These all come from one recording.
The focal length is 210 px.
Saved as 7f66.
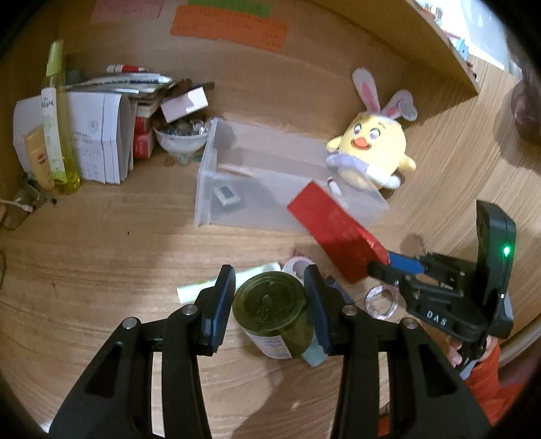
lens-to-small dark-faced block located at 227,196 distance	21.4 cm
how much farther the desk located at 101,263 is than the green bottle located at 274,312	5.9 cm
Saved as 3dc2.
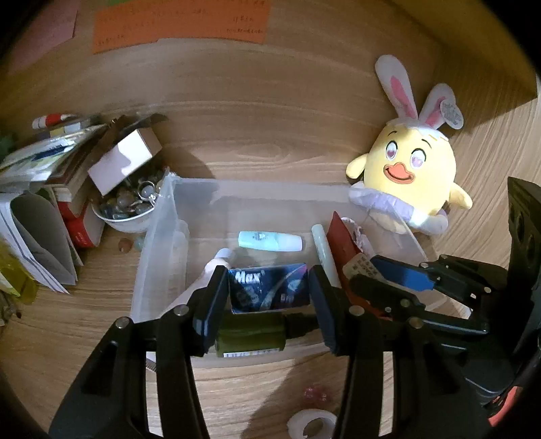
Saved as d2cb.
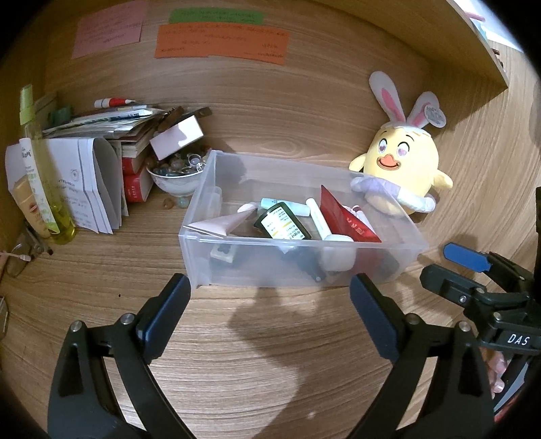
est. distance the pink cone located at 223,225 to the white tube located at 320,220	16.8 cm
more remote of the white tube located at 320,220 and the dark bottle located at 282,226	the white tube
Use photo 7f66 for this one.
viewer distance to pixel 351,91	38.7 cm
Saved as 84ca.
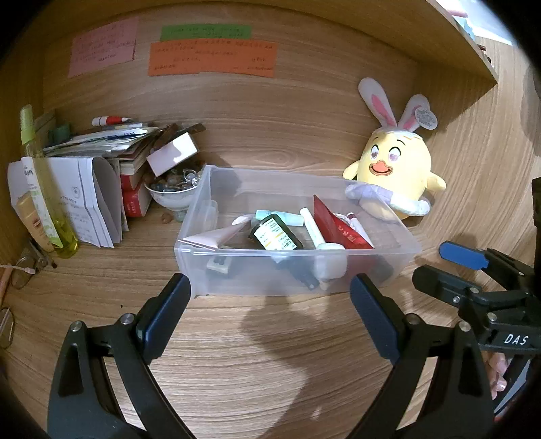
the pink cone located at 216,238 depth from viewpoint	16.5 cm
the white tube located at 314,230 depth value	29.2 cm
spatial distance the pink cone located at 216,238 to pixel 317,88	31.8 cm
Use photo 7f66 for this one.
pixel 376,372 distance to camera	4.3 cm
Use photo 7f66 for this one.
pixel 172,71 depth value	27.3 cm
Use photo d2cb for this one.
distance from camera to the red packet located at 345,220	23.8 cm
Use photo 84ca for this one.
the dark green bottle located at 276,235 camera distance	22.3 cm
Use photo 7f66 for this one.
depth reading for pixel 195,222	23.4 cm
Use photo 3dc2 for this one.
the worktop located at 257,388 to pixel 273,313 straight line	7.4 cm
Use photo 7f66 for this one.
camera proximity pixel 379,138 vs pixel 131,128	pixel 131,128
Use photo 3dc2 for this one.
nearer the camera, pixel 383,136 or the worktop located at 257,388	the worktop located at 257,388
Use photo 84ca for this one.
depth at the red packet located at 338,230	24.4 cm
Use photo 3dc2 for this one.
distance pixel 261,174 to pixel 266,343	24.3 cm
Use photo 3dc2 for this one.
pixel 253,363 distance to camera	14.3 cm
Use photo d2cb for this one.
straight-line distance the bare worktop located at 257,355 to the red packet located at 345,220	17.7 cm
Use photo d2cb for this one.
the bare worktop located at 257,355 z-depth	15.2 cm
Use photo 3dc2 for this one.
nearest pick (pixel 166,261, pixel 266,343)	pixel 266,343
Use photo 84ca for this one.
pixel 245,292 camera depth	20.7 cm
